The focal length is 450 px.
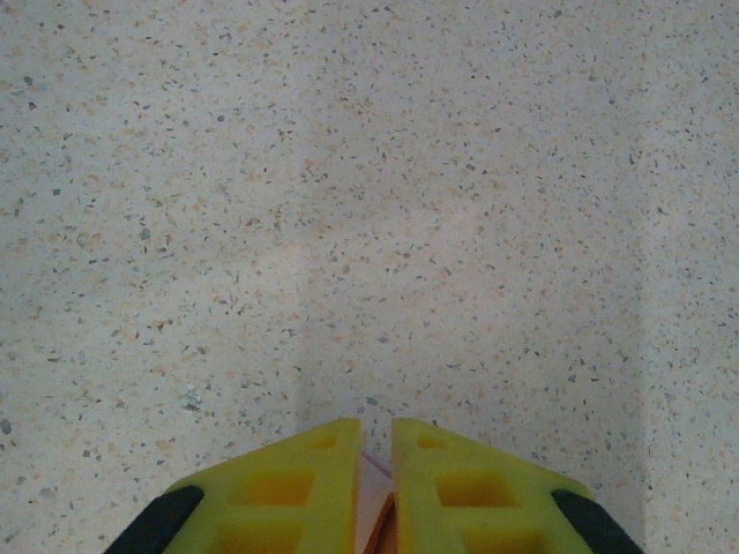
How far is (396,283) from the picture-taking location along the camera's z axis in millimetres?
205

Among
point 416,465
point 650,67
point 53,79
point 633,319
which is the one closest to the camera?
point 416,465

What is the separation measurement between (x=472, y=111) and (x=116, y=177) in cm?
17.4

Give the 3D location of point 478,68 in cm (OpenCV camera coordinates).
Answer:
(5.9, -11.2, 24.1)

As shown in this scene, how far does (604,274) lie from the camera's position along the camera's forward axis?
22.9cm

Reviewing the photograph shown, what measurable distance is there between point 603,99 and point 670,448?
7.43 inches

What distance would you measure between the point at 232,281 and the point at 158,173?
0.057 meters

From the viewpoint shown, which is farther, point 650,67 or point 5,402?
point 650,67

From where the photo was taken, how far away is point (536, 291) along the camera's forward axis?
21.9 cm

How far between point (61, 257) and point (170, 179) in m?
0.053

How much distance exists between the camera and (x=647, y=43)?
27.2 centimetres

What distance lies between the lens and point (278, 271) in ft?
0.640

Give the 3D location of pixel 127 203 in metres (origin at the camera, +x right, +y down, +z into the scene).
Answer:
(-0.102, -0.031, 0.188)

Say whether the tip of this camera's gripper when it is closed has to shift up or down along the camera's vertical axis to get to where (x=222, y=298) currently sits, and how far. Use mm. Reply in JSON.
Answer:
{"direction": "up", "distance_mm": 25}

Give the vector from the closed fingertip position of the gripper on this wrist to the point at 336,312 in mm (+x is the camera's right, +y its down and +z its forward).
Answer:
(-16, -19, 103)

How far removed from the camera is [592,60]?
0.259 m

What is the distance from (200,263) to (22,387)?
0.078 metres

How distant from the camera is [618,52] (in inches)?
10.43

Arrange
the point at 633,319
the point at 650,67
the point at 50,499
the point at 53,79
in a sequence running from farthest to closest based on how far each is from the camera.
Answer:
the point at 650,67, the point at 633,319, the point at 53,79, the point at 50,499

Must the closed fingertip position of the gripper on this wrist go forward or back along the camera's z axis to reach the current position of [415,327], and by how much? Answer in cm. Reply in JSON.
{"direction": "forward", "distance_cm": 10.9}

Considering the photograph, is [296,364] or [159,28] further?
[159,28]

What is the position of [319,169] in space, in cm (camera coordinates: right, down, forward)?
(-2.3, -5.0, 20.9)

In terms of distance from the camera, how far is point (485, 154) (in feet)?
0.754

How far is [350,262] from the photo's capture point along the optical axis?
0.665 ft

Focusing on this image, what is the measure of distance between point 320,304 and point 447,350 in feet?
0.199

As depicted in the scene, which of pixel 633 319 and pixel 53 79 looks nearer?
pixel 53 79

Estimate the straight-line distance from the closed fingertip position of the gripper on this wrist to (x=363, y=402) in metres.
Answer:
0.099
